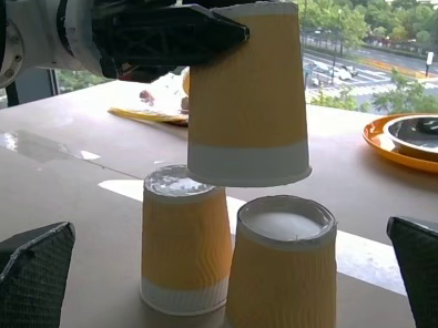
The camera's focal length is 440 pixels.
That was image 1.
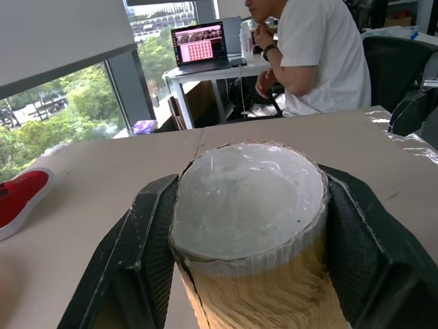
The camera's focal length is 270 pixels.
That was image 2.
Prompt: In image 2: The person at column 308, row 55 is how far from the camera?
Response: It's about 84.7 cm away.

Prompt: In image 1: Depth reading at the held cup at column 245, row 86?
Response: Close to 22.4 cm.

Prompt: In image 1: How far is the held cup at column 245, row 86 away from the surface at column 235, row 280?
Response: I'd say 11.0 cm.

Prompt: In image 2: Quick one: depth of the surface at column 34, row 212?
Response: Looks like 44.0 cm.

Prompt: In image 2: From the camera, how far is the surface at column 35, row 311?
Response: Roughly 27.8 cm.

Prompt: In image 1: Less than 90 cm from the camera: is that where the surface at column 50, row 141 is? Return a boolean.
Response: True

